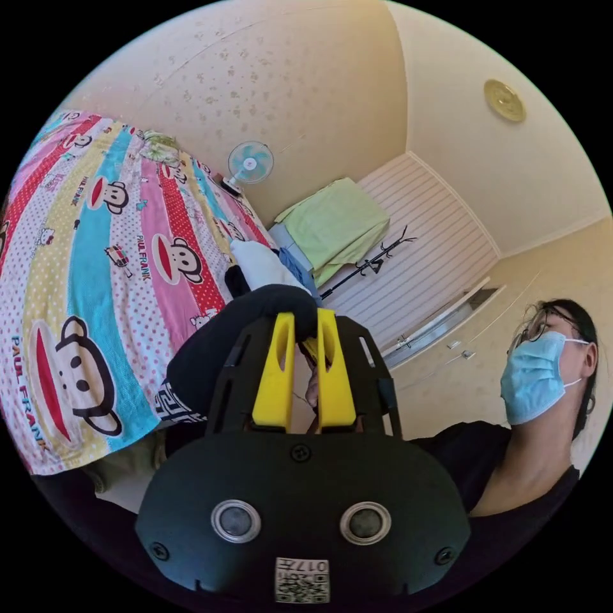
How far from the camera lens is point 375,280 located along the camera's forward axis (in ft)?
7.68

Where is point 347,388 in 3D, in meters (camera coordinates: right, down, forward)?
(0.016, 0.033, 0.071)

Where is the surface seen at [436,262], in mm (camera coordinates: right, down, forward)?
(1738, -666, 2067)

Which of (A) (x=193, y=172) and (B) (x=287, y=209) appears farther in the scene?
(B) (x=287, y=209)

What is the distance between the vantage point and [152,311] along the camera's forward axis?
0.29 meters

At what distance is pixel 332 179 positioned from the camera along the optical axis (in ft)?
6.83

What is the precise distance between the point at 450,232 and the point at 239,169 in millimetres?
2715

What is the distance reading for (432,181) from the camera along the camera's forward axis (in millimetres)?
1971

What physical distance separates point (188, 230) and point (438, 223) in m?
2.90

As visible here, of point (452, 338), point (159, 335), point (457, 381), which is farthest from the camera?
point (452, 338)

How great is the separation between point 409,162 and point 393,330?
276.0 centimetres

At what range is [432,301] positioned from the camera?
6.931ft

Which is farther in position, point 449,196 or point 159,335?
point 449,196

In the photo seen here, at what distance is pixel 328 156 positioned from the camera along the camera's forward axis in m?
1.67

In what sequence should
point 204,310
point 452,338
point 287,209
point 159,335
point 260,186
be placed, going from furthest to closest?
1. point 287,209
2. point 260,186
3. point 452,338
4. point 204,310
5. point 159,335

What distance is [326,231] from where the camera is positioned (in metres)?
2.08

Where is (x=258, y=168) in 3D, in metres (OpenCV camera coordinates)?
(-0.407, -1.130, 1.122)

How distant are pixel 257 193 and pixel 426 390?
90.60 inches

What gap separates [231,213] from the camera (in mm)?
969

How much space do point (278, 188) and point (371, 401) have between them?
228.8 centimetres

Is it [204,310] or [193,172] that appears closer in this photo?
[204,310]

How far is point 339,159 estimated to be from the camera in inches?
69.97

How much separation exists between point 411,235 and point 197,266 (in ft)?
8.54
